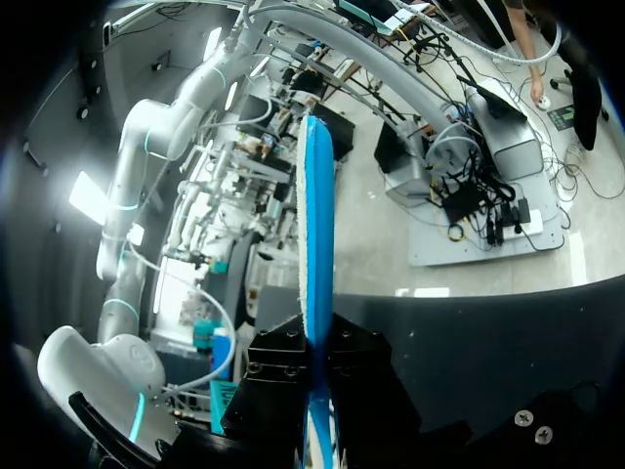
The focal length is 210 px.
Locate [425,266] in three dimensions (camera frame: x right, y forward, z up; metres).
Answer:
(0.556, 0.970, -0.134)

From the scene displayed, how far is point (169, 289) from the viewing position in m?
4.102

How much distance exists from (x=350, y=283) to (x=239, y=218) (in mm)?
3463

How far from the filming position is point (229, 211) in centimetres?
421.2

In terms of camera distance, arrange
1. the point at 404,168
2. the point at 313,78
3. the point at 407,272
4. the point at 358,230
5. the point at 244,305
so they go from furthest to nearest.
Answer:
the point at 313,78 > the point at 358,230 > the point at 244,305 > the point at 407,272 > the point at 404,168

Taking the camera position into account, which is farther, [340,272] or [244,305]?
[340,272]

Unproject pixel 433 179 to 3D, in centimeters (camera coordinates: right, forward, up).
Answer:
(53.2, 82.4, 28.4)

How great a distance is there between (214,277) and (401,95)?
94.23 inches

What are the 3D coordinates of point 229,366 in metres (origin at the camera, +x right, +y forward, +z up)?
(-0.665, 1.241, -0.951)

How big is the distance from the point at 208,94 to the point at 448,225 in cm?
103.4

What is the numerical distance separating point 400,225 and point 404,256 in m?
0.207

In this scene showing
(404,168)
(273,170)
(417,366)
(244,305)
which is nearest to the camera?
(417,366)

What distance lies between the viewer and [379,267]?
4.189ft

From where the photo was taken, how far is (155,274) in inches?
155.47

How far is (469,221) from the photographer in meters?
0.723

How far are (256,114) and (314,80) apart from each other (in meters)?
2.204

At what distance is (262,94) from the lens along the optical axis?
4377 mm

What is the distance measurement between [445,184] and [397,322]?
790mm

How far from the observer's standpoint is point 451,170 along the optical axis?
0.797m

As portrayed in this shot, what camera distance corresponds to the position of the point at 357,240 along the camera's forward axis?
1.546 meters

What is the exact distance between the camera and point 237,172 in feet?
6.594

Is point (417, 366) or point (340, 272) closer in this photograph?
point (417, 366)

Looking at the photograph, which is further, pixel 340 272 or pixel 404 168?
pixel 340 272
